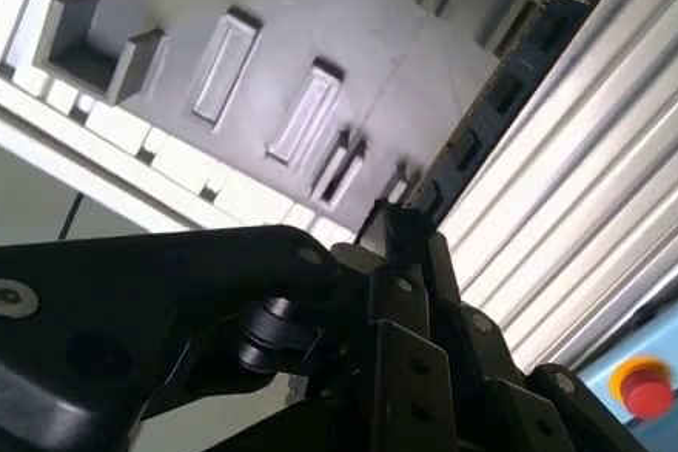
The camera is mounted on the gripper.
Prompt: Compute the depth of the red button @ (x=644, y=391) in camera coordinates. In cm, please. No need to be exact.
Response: 36 centimetres

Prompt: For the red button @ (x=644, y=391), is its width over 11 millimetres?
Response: yes

